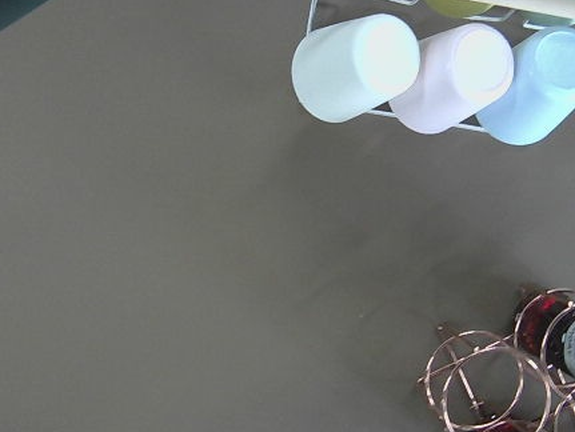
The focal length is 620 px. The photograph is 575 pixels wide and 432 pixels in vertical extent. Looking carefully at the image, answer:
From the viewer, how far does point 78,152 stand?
0.59m

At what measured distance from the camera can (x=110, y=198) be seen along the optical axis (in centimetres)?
59.7

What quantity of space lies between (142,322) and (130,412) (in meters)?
0.09

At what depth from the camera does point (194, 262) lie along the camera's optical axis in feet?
1.97

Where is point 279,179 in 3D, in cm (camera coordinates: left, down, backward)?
(0.7, -3.5, -59.5)

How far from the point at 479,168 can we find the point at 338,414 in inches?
10.91

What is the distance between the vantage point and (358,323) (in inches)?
23.75

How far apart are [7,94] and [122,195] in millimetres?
139

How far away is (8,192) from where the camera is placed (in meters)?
0.60

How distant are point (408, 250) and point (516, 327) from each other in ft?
0.43

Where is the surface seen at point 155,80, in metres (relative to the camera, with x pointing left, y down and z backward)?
(0.123, -0.127, -0.589)

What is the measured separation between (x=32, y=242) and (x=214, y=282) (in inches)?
6.86

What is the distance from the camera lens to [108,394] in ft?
2.00

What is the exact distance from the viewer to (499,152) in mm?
593

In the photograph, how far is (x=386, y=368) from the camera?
606 millimetres

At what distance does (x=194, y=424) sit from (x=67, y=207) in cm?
24.2

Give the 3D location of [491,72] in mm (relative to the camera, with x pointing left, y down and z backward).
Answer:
(-138, -97, -414)

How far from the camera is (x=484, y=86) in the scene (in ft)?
1.37
